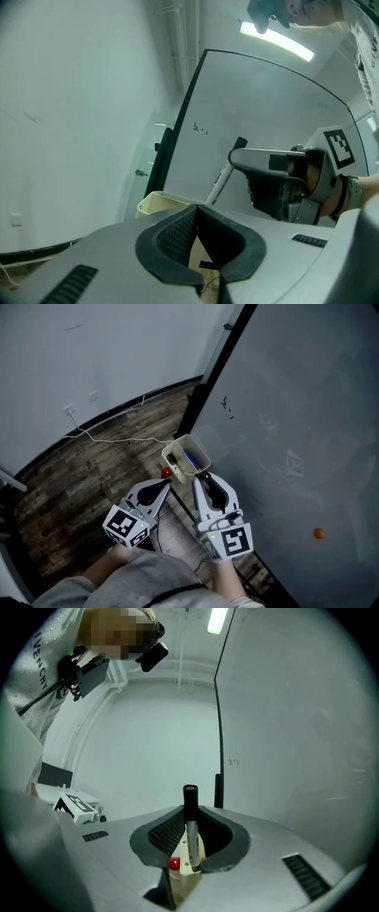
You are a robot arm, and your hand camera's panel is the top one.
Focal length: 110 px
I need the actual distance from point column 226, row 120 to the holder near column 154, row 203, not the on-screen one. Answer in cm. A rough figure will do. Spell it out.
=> Thirty centimetres
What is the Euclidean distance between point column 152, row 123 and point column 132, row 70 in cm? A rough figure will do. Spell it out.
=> Ninety-nine centimetres
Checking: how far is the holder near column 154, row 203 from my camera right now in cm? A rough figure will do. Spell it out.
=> Twenty centimetres
